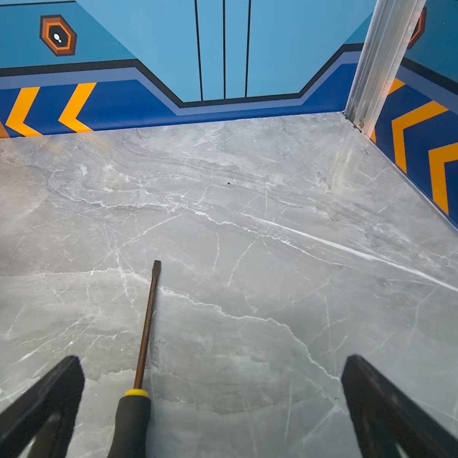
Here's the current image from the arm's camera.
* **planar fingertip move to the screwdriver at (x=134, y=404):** Left by 0.05 metres, down by 0.06 metres
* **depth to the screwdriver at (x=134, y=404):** 0.15 metres
